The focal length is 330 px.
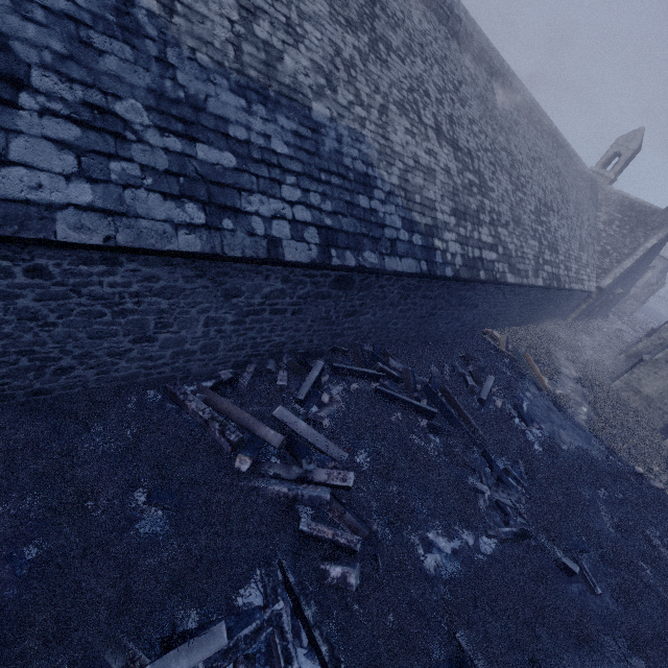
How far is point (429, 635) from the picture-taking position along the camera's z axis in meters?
4.52

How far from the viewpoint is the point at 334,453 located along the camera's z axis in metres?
5.79

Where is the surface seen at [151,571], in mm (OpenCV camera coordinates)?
(-2031, 2648, 3725)

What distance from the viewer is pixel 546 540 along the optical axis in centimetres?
664

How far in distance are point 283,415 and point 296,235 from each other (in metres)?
3.02

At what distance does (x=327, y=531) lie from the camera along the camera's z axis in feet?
15.2

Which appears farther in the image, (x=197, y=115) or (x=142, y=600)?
(x=197, y=115)

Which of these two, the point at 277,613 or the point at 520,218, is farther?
the point at 520,218

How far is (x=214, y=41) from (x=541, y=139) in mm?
18166

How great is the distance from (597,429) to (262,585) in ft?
42.0

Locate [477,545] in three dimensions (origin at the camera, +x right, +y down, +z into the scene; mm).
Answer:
(2435, 3587, 5668)

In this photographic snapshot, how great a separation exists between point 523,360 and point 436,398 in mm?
6931

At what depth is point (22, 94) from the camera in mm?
3145

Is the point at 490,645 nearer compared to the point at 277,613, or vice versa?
the point at 277,613

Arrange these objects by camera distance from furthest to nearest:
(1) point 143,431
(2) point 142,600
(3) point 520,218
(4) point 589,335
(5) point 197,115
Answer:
(4) point 589,335 → (3) point 520,218 → (1) point 143,431 → (5) point 197,115 → (2) point 142,600

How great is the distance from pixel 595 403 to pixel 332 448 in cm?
1337

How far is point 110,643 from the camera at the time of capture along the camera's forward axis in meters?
3.10

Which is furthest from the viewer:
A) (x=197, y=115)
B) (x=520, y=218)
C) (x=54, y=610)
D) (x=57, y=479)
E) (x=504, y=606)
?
(x=520, y=218)

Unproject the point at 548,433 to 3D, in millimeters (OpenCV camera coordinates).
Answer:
(6582, 3059, 10250)

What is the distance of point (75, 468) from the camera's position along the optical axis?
4.11 metres

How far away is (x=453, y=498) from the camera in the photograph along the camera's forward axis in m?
6.29

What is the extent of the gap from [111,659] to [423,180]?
9358 millimetres

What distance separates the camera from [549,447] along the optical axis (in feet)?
30.9
